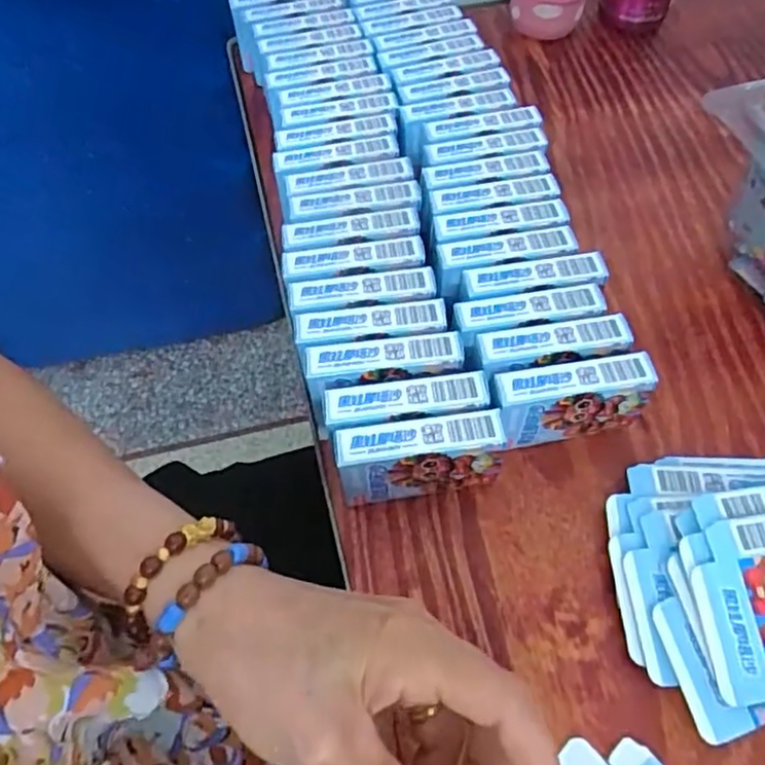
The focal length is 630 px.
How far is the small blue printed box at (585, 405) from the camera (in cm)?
38.2
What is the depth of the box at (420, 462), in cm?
36.3
